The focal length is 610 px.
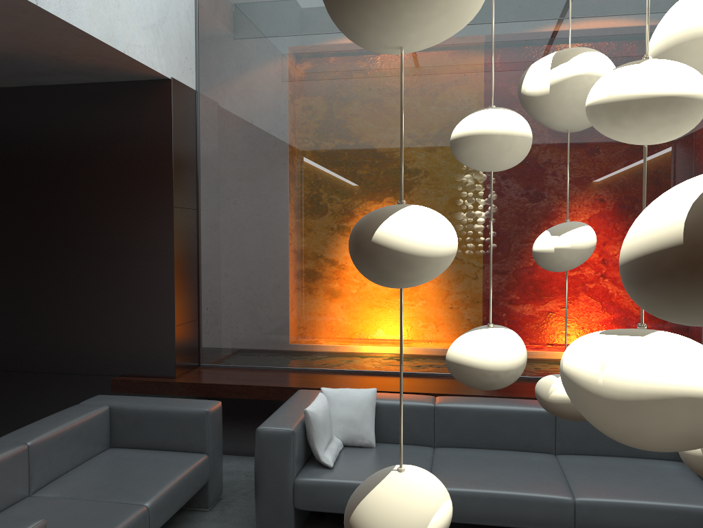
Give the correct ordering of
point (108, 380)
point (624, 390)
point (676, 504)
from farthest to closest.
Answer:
point (108, 380), point (676, 504), point (624, 390)

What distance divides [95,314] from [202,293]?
34.6 inches

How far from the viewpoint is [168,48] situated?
4801 mm

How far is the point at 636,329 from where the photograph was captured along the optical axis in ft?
1.42

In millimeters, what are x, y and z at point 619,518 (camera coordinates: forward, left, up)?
(3115, -1372, -1298)

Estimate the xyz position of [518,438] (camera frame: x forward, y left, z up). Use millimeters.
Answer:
(3855, -1059, -1106)

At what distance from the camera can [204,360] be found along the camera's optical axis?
539 cm

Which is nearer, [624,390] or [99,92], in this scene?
[624,390]

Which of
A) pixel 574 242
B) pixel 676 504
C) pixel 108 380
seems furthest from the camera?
pixel 108 380

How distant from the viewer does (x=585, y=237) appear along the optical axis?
28.6 inches

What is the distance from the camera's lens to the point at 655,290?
22cm

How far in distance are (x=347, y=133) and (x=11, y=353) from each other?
11.2 feet

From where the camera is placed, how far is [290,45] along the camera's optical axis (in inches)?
202

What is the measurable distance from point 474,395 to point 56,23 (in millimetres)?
3634

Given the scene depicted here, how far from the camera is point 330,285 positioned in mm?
5158

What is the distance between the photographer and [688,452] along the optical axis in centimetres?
57

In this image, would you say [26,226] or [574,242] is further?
[26,226]

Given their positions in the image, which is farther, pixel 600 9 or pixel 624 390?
pixel 600 9

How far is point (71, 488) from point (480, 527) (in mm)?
2347

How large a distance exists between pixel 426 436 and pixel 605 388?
12.2 ft

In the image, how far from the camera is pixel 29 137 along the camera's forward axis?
507 cm

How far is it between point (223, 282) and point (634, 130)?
200 inches

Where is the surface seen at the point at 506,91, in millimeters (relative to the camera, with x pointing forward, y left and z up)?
(4841, -1231, 1373)
